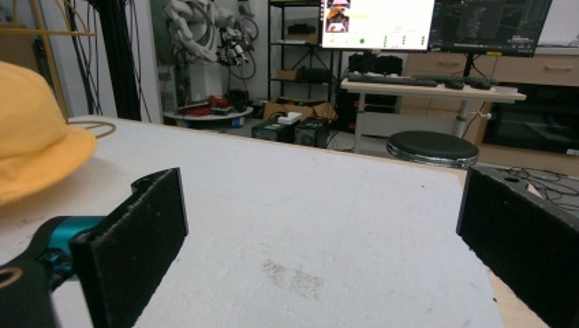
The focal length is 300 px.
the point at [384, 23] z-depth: 1607 mm
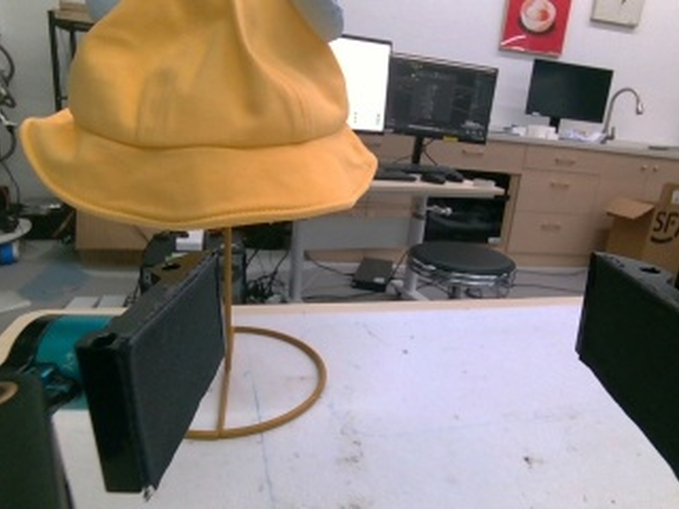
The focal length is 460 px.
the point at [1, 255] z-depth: 2338 mm
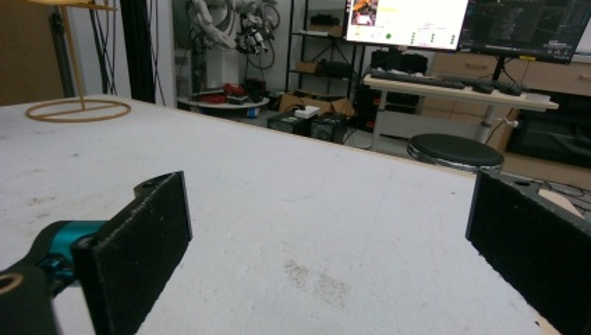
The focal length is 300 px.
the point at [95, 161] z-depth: 365 mm
